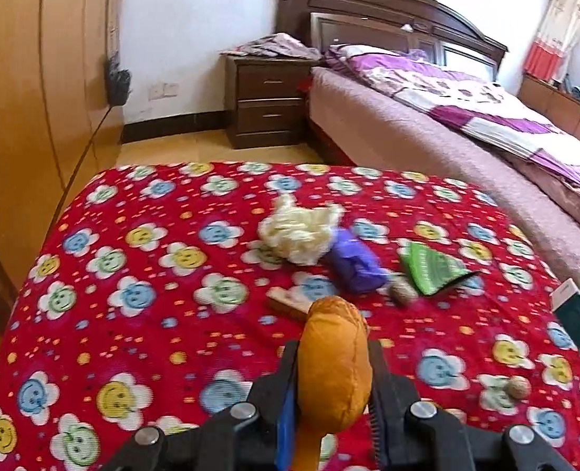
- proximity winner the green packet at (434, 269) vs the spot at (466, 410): the spot at (466, 410)
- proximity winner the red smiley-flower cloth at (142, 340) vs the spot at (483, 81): the red smiley-flower cloth at (142, 340)
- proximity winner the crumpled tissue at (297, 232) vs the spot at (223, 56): the crumpled tissue at (297, 232)
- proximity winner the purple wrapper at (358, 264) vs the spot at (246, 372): the spot at (246, 372)
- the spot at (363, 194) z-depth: 0.373 m
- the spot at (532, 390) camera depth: 0.173 m
